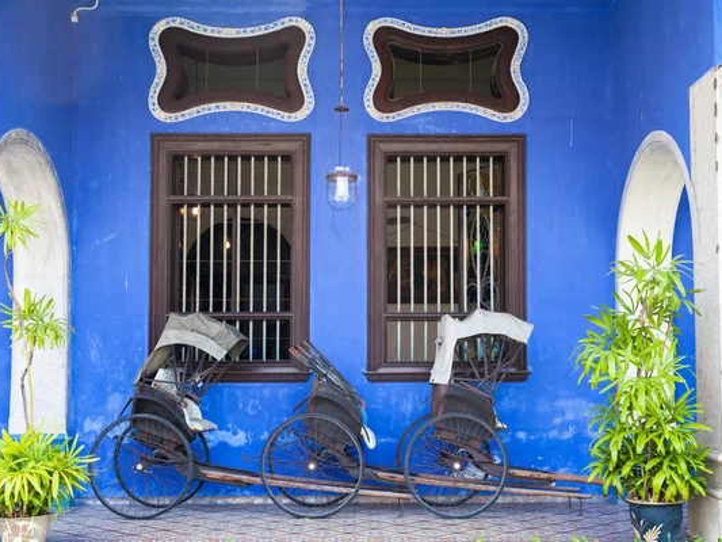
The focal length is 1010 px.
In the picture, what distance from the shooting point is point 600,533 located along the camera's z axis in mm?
7198

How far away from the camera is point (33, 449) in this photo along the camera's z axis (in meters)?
6.46

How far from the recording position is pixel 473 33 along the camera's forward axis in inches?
349

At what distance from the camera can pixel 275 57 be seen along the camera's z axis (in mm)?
9020

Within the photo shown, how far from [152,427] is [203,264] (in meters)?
1.75

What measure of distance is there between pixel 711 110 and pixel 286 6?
156 inches

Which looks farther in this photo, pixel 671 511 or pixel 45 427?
pixel 45 427

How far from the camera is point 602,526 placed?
24.5 ft

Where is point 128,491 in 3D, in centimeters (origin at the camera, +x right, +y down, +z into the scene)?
(-179, 169, 769)

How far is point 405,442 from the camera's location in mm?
8414

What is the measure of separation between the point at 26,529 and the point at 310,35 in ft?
15.5

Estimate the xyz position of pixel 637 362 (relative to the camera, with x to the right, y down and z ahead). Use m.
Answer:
(1.75, 0.58, 6.39)

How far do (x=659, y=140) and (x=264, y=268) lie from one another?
3438mm

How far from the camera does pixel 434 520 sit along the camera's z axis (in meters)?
7.60

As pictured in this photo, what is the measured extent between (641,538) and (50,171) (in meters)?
5.20

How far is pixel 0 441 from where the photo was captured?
6.42m

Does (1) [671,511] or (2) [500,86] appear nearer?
(1) [671,511]

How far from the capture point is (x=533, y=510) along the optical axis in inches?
320

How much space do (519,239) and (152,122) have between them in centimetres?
333

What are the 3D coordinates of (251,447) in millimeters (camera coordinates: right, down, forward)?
(-930, 1499, 8509)

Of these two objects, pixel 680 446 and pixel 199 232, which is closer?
pixel 680 446
